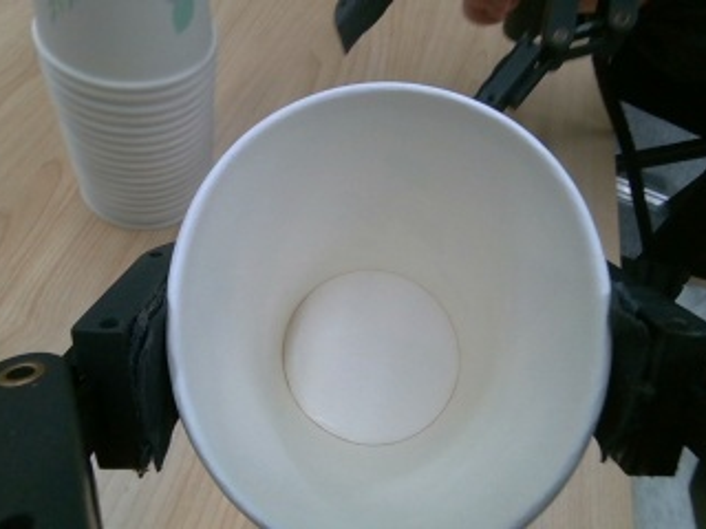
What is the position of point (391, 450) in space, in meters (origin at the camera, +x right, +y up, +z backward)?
(0.008, -0.041, -0.106)

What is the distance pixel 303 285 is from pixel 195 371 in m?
0.05

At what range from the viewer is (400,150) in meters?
0.10

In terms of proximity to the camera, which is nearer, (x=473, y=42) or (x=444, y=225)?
(x=444, y=225)

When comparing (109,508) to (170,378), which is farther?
(109,508)

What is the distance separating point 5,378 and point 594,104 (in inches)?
18.74

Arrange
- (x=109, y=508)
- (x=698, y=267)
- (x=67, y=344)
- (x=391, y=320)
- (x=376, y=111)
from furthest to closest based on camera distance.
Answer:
1. (x=698, y=267)
2. (x=67, y=344)
3. (x=109, y=508)
4. (x=391, y=320)
5. (x=376, y=111)

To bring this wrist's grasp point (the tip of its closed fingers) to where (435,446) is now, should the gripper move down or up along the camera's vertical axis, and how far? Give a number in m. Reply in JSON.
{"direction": "down", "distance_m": 0.030}

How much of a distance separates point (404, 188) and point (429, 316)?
0.04m

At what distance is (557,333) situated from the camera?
0.09 metres

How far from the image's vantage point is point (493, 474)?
82mm

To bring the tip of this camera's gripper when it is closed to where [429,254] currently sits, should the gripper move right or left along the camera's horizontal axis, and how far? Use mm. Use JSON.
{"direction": "right", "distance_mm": 17}

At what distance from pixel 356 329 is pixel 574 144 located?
338 mm

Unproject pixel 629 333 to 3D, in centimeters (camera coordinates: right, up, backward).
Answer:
(4.2, -1.1, -7.6)

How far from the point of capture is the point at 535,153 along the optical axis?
85 mm

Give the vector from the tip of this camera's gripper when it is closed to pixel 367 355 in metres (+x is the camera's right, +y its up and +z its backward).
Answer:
(0.003, -0.016, -0.010)

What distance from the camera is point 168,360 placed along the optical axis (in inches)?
2.95

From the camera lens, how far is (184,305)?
0.254 feet

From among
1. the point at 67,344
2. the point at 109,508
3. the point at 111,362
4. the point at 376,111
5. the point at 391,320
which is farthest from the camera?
the point at 67,344

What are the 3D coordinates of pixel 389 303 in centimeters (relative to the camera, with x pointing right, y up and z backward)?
(0.9, -1.0, -12.9)

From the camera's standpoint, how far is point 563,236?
86 millimetres

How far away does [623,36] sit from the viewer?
0.635ft

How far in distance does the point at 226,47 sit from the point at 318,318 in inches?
11.62

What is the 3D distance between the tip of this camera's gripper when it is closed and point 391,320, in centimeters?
1.8

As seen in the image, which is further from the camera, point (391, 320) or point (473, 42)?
point (473, 42)

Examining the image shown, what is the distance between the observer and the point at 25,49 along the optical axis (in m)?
0.30

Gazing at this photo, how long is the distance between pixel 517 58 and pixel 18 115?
27.4 centimetres
